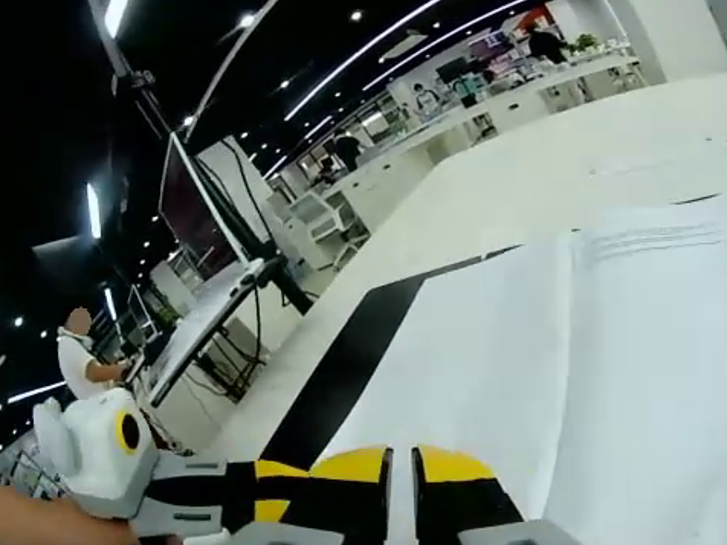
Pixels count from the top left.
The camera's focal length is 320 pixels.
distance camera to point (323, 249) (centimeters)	344.5
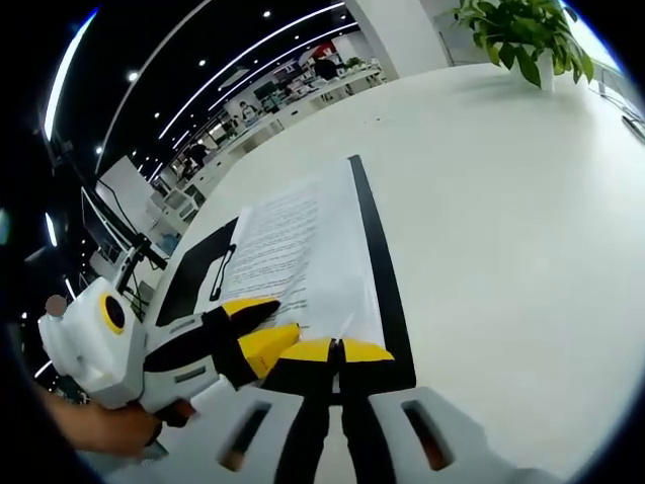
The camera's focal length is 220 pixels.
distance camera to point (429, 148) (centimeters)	23.8
